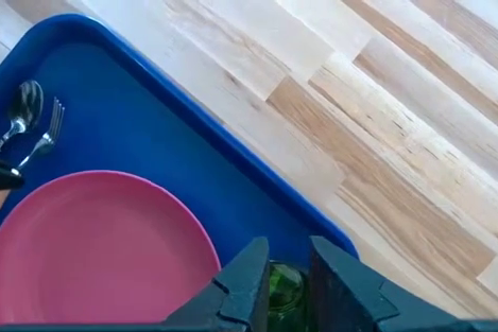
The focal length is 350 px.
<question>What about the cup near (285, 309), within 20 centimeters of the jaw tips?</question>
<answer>Nope.</answer>
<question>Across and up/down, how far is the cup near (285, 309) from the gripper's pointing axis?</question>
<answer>1.6 centimeters to the right and 18.4 centimeters down.</answer>
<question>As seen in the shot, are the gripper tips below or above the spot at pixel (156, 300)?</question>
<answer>Above.</answer>
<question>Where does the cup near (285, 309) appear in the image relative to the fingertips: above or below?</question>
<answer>Below.</answer>
